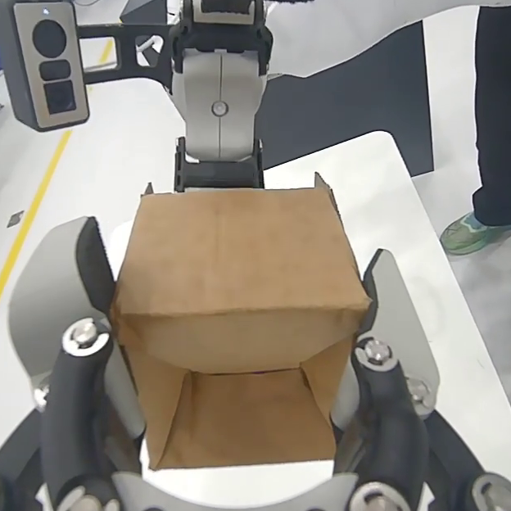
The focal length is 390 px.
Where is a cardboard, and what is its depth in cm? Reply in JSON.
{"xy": [240, 307], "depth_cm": 10.9}
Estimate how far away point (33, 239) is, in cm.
224.9
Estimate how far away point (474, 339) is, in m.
0.438
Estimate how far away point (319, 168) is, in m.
0.687
